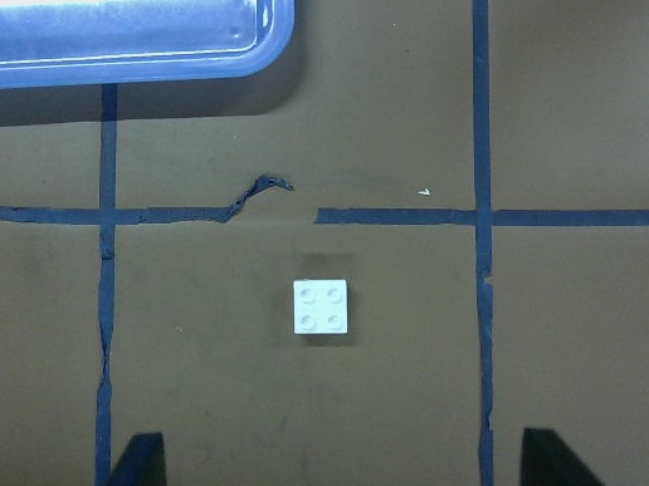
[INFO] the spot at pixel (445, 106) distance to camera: 37 centimeters
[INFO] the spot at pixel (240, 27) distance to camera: 37 centimeters
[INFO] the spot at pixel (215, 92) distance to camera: 37 centimeters
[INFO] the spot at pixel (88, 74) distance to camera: 34 centimeters
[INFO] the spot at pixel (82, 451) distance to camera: 37 centimeters
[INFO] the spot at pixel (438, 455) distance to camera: 37 centimeters
